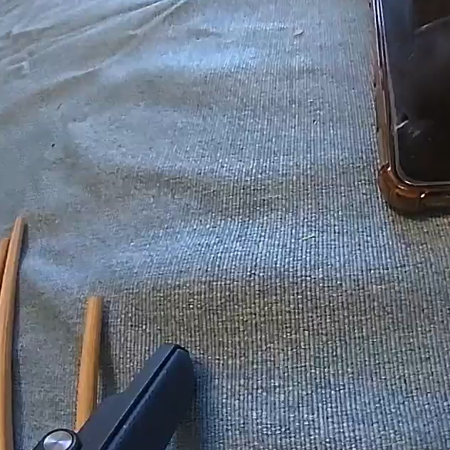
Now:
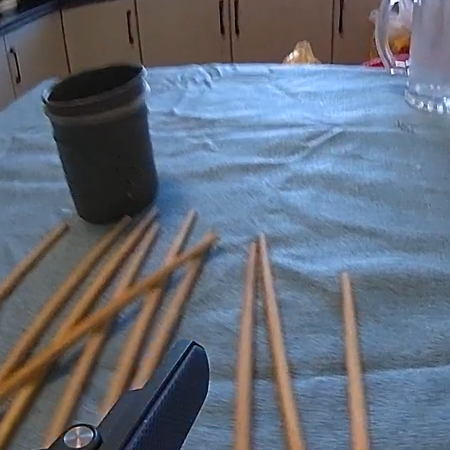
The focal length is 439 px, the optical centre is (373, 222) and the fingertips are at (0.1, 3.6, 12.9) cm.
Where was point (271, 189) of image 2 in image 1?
[63, 122]
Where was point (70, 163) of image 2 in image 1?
out of view
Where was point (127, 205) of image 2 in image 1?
out of view
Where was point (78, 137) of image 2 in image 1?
out of view
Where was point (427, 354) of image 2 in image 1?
out of view
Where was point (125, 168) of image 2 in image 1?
out of view
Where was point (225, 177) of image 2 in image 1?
[21, 118]
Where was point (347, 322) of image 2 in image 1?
[80, 398]
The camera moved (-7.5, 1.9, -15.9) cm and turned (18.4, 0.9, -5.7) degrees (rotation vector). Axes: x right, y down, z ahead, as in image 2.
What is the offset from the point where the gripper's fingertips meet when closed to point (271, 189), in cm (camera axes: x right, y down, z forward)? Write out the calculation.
In image 1: (63, 122)
Lens distortion: too large to triangulate
Depth ≈ 34.1 cm
Right of the camera ≈ -8.1 cm
Down from the camera ≈ -2.7 cm
Offset = (right, down, depth) - fingertips = (-8.1, -2.7, 34.1) - (0.1, 3.6, 12.9) = (-8.2, -6.3, 21.2) cm
Would the fingertips close on that exact spot? no
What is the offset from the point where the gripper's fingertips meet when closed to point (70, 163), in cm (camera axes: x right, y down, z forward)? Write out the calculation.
In image 1: out of view, so can't triangulate
Depth ≈ 25.6 cm
Right of the camera ≈ -21.7 cm
Down from the camera ≈ -4.3 cm
Offset = (right, down, depth) - fingertips = (-21.7, -4.3, 25.6) - (0.1, 3.6, 12.9) = (-21.8, -7.9, 12.7) cm
Would the fingertips close on that exact spot? no
